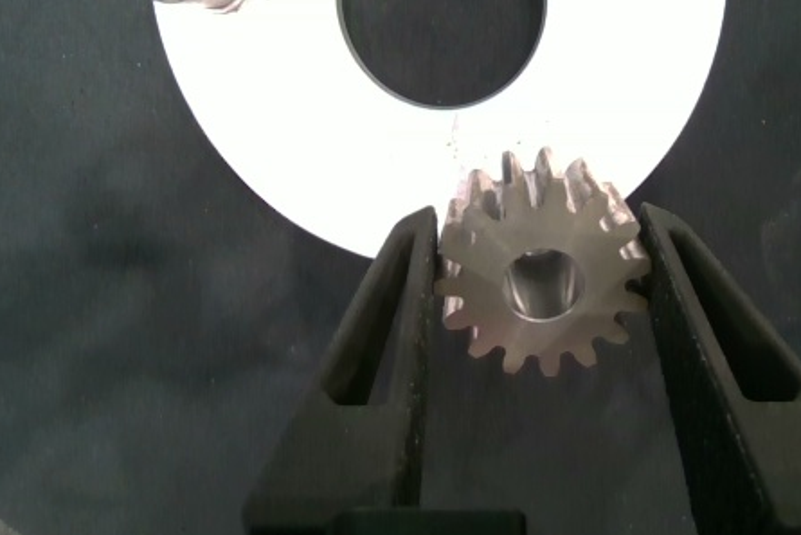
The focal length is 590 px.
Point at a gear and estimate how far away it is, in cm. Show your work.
Location: (531, 308)
Endpoints: (535, 356), (553, 164)
Span in the image = sqrt((553 - 535)^2 + (356 - 164)^2) = 193 px
True span ≈ 3.7 cm
Distance = focal length * true span / span in the image = 590 * 3.7 / 193 = 11.3 cm
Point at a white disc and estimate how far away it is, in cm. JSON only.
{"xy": [351, 155], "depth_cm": 15.6}
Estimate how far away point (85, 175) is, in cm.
16.1
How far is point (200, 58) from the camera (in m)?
0.146
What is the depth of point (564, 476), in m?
0.200
